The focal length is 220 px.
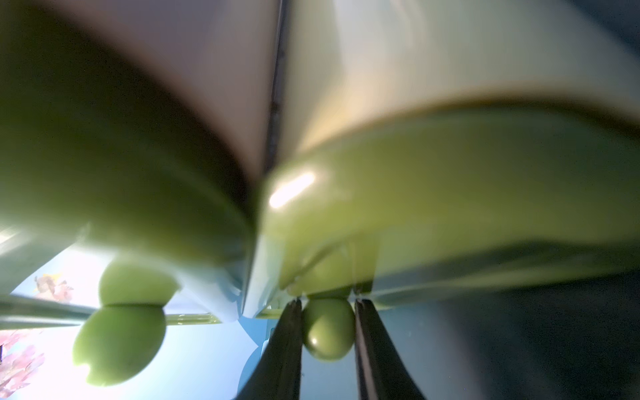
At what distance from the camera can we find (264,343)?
66.6 cm

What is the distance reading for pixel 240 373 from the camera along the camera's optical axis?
72.7 cm

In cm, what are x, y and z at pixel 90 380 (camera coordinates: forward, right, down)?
(8.7, -8.9, 6.7)

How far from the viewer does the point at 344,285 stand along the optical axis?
8.8 centimetres

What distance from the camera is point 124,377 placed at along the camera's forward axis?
9.4 cm

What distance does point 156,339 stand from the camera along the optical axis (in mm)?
105

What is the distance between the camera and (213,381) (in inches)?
27.77

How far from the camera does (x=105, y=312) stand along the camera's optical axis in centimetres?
9.9

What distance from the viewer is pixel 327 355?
85 mm

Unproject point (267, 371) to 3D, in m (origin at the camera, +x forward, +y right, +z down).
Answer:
(0.061, -0.014, 0.045)

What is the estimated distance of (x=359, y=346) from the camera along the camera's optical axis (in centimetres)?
7.9

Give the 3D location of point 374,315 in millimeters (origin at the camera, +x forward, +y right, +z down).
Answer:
(83, 21, 42)

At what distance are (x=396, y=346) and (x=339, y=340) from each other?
0.065m

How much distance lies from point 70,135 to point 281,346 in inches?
2.73
